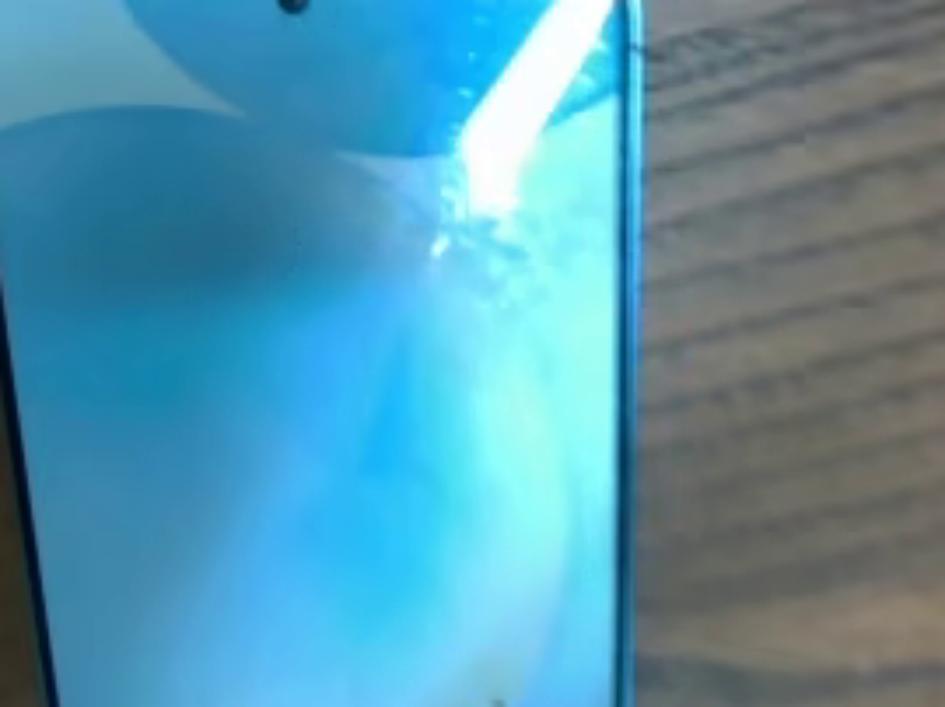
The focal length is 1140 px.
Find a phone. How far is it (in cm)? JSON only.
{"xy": [306, 127], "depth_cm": 12.5}
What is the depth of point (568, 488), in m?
0.139
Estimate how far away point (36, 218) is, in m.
0.127
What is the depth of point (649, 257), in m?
0.141
